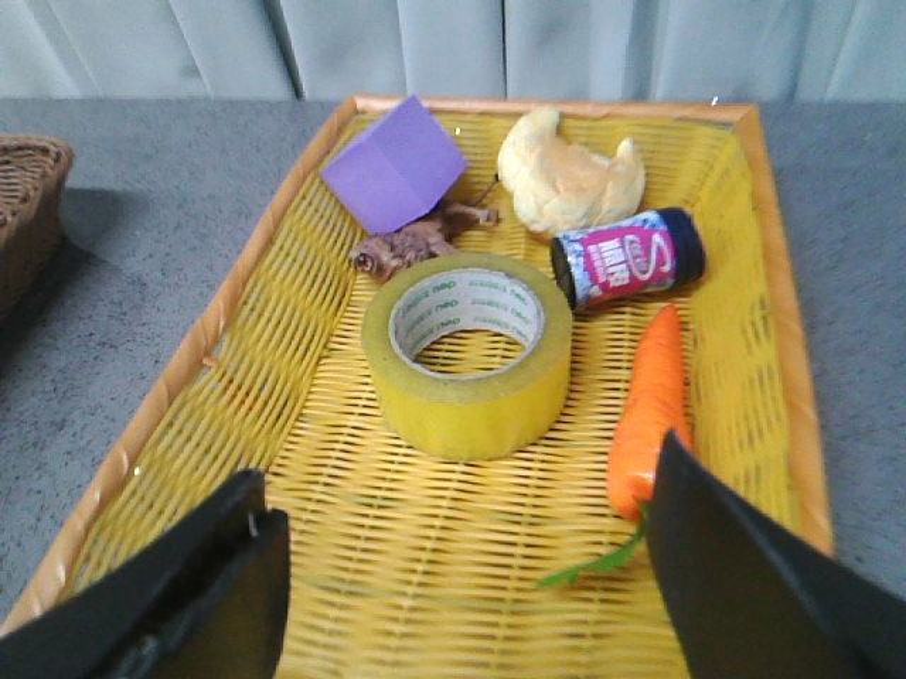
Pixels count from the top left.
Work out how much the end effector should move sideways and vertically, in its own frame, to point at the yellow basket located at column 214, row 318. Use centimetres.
left 13.2, then down 6.0

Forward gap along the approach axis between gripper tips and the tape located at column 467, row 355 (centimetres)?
28.7

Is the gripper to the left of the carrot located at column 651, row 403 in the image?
yep

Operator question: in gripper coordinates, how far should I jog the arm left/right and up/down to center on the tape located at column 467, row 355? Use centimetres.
right 0.6, then down 9.4

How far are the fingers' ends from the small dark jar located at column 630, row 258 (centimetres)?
30.6

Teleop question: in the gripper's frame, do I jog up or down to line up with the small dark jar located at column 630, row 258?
down

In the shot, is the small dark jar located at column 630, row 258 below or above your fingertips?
above

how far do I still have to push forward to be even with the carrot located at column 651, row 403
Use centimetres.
20.4

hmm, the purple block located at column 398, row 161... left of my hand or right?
left

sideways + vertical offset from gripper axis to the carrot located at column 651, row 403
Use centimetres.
right 9.3, then down 8.3

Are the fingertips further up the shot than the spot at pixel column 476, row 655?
yep

